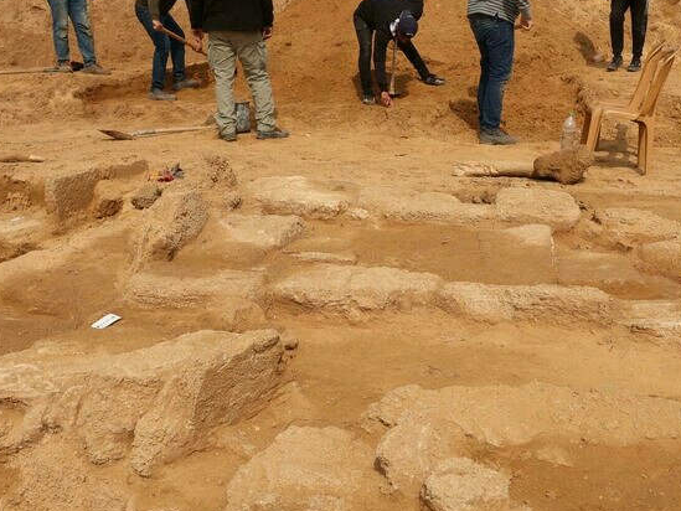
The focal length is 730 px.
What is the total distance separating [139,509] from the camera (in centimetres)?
234

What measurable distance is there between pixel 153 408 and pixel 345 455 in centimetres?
66

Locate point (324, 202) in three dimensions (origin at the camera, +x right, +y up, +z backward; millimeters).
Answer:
(-96, 320, -4409)

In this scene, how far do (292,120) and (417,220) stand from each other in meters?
3.78

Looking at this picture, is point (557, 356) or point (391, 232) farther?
point (391, 232)

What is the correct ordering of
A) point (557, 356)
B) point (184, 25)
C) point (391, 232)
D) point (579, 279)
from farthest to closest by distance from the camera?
point (184, 25), point (391, 232), point (579, 279), point (557, 356)

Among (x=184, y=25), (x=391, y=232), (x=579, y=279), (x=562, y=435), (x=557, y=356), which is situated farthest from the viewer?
(x=184, y=25)

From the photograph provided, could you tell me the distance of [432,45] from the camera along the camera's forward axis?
29.4 feet

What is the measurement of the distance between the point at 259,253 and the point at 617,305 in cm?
177

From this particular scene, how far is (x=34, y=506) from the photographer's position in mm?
2415

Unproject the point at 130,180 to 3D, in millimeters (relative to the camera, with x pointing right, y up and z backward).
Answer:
(-1479, 532, -5198)

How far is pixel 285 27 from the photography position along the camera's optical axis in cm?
1039

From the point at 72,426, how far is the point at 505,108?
19.3 ft

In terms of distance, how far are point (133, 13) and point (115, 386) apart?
465 inches

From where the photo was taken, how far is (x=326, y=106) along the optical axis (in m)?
7.87

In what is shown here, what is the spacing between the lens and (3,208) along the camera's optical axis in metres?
5.32

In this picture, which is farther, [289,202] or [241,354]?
[289,202]

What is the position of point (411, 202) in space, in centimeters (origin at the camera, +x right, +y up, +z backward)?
(42, 32, -435)

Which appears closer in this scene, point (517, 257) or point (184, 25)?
point (517, 257)

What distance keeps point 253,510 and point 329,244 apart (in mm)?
2026

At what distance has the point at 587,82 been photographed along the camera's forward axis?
7539mm

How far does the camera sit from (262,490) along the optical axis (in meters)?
2.25

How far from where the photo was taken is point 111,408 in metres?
2.46
